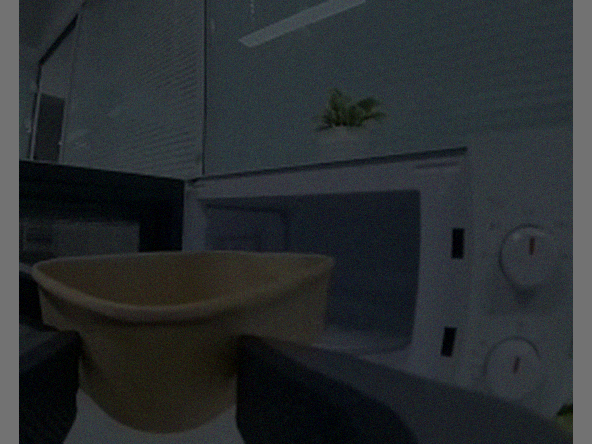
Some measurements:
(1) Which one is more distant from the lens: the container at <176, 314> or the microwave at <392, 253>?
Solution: The microwave.
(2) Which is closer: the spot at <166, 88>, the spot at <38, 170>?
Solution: The spot at <38, 170>.
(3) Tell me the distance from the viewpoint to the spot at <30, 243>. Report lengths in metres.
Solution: About 0.247 m.
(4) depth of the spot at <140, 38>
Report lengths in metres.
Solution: About 0.979 m.
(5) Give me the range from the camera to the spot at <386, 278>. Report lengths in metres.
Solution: About 0.557 m.
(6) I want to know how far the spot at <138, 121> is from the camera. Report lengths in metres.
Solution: About 0.963 m.
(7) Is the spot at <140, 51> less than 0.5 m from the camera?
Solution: No.
